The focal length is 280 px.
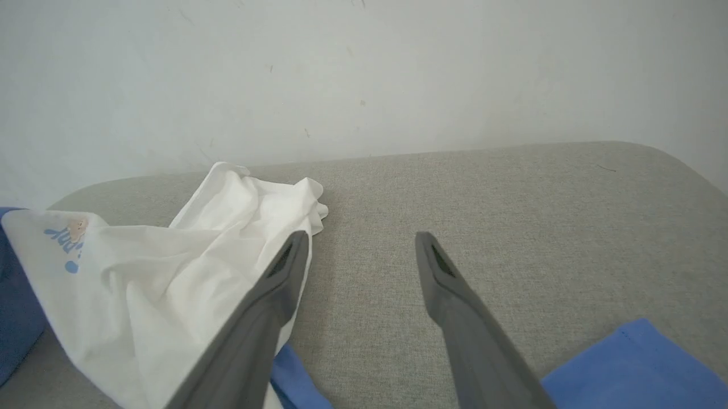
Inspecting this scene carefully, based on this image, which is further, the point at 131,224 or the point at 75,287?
the point at 131,224

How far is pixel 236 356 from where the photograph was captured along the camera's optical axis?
6.2 cm

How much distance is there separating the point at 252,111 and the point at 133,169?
0.415 m

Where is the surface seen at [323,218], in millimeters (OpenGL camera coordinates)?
(-45, -17, -326)

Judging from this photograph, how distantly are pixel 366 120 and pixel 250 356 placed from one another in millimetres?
518

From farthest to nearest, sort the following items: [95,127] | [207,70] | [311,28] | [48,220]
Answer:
[95,127] → [207,70] → [311,28] → [48,220]

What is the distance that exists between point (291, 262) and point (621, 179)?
1.321ft

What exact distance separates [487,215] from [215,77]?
529 millimetres

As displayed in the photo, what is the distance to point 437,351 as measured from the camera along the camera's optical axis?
19.8 cm

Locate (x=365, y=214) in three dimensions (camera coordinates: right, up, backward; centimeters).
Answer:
(0.3, -1.2, -32.0)

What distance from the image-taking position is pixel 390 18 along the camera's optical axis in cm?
42.4

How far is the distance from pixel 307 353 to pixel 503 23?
50.0cm

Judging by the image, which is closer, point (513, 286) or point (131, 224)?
point (513, 286)

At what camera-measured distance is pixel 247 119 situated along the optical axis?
57.2cm

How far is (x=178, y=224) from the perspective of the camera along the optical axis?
318 mm

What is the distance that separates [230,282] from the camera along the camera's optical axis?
20.6cm

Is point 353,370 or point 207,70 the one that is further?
point 207,70

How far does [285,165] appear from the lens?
0.472 m

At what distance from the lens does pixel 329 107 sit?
0.532 m

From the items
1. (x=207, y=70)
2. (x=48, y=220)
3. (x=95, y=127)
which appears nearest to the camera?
(x=48, y=220)

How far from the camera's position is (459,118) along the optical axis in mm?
516

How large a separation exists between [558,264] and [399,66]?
1.253 feet

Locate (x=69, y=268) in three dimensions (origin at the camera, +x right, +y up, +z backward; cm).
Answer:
(-22.1, -4.9, -20.2)
